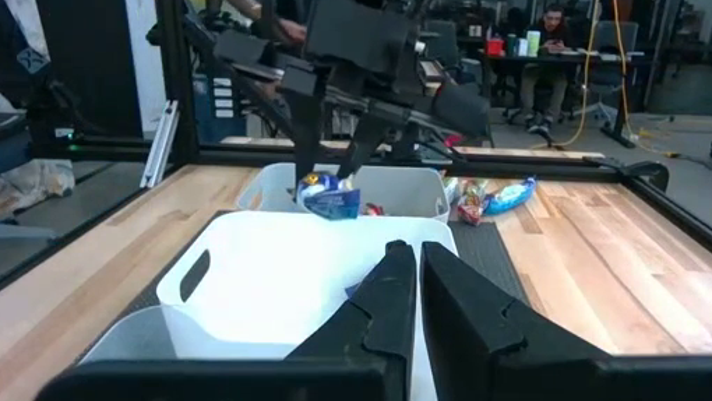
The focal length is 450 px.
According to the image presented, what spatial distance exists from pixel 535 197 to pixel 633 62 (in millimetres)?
4345

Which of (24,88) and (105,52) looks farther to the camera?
(105,52)

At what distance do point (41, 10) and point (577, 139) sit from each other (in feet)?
13.64

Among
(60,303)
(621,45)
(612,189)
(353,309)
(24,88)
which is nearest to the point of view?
(353,309)

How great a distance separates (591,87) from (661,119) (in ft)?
3.04

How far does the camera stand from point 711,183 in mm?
3080

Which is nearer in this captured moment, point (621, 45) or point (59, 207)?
point (59, 207)

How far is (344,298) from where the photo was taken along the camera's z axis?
1.335ft

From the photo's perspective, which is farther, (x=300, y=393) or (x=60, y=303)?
(x=60, y=303)

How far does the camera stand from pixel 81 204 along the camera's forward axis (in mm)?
2664

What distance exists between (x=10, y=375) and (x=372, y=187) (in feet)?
1.15

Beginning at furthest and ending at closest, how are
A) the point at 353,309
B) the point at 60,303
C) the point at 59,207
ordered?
the point at 59,207 → the point at 60,303 → the point at 353,309

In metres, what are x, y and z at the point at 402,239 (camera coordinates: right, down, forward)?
(0.040, 0.033, 0.385)

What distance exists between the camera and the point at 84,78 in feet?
9.78

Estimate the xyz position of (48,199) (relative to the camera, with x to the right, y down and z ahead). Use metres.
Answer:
(-1.790, -0.009, 2.750)

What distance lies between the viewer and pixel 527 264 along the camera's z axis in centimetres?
47.5

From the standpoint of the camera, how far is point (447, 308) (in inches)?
3.14

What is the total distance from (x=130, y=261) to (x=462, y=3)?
3.94 m

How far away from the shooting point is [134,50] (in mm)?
3160

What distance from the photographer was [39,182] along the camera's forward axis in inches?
107.98

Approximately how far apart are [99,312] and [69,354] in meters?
0.05

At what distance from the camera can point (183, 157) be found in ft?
2.53

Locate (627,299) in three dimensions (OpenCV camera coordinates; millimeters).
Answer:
(257, 94, 414)
